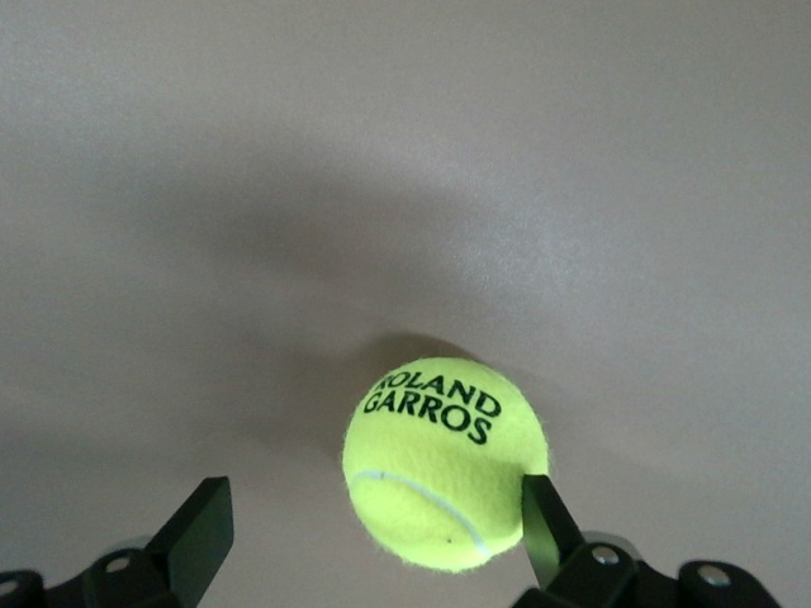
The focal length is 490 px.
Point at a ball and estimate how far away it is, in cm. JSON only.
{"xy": [445, 462], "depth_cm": 13.8}
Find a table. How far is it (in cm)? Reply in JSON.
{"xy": [406, 166], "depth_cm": 16.7}
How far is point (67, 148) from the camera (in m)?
0.165
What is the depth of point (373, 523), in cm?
14.6
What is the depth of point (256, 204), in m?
0.168
